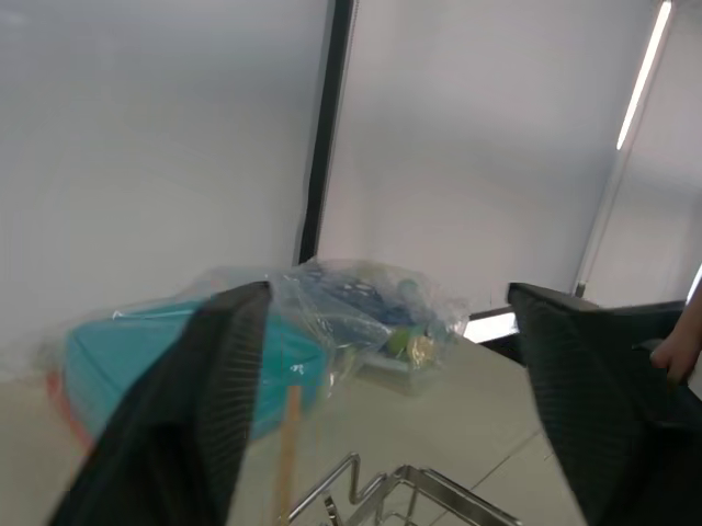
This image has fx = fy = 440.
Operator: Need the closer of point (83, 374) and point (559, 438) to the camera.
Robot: Point (559, 438)
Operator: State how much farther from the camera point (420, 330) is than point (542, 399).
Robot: Around 51.3cm
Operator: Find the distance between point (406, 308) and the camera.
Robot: Around 64.2cm
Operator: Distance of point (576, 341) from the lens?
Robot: Around 7.4cm
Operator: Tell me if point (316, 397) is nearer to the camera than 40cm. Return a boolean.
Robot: False
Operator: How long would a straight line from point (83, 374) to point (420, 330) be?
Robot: Around 39.8cm
